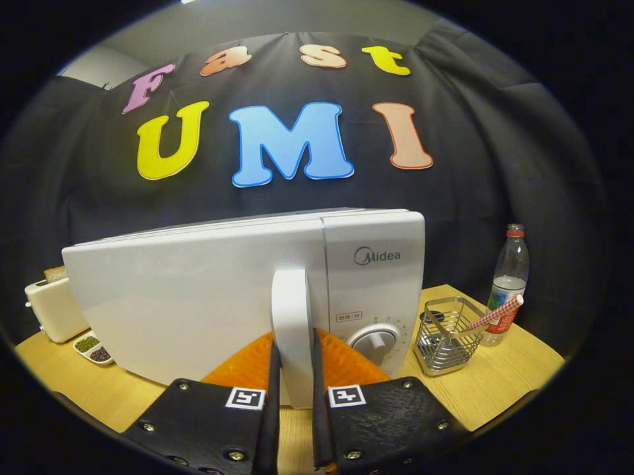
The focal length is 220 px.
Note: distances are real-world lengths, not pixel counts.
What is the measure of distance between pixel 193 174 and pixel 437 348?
718mm

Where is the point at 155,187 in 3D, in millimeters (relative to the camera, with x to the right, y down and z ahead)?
(-505, -193, 530)

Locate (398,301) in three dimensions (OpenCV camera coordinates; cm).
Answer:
(5.8, 5.0, 13.9)

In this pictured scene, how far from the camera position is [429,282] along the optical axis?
1.984ft

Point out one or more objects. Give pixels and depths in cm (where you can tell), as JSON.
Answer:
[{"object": "white microwave", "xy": [237, 290], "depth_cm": 12.8}, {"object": "red-capped clear bottle", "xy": [509, 280]}, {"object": "cream toaster", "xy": [55, 307]}, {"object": "light wooden table", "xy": [488, 389]}, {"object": "red-and-white striped straw", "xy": [494, 313]}, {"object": "silver wire basket", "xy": [448, 333]}]

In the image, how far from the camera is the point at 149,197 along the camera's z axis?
530 mm

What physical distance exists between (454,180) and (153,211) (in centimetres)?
97.5

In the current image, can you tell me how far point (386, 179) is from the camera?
587mm

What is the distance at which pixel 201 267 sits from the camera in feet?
0.41

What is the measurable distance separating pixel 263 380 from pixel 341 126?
2.246 ft

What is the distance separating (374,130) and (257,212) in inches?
18.07

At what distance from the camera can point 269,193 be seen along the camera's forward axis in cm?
56.2

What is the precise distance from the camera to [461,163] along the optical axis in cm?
58.0

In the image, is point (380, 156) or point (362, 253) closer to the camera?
point (362, 253)

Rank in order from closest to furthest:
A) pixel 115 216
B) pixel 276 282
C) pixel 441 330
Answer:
pixel 276 282 < pixel 441 330 < pixel 115 216

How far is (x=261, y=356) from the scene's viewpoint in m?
0.10

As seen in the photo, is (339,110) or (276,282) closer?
(276,282)

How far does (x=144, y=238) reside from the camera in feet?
0.40
